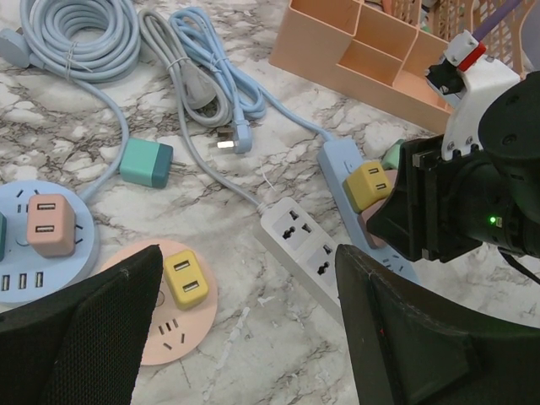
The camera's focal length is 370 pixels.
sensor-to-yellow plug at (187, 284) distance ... 0.283 m
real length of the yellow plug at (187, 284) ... 0.044 m
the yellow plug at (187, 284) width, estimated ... 0.027 m
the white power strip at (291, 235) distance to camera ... 0.371 m
